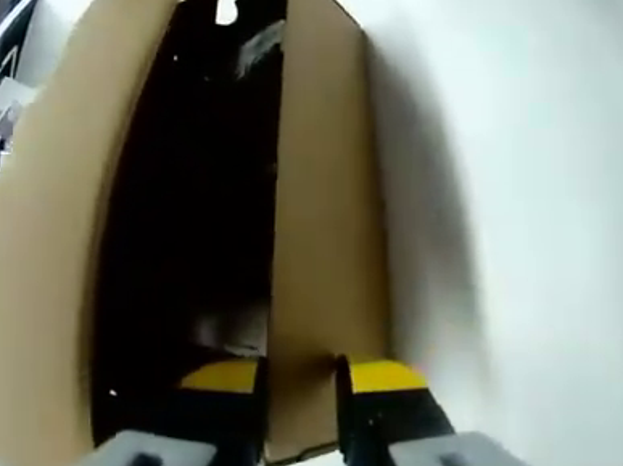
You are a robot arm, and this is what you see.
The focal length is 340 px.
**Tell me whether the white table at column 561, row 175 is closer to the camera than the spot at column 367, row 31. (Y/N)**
Y.

